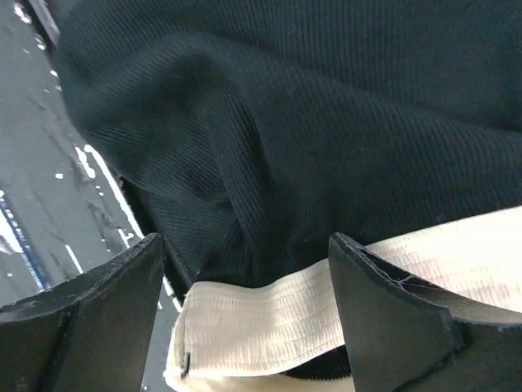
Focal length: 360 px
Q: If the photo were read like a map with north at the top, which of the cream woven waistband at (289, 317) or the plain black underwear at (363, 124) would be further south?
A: the cream woven waistband
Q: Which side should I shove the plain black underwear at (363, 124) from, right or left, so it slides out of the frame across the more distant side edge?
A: right
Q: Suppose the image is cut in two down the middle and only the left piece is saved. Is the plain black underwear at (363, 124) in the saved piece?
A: no
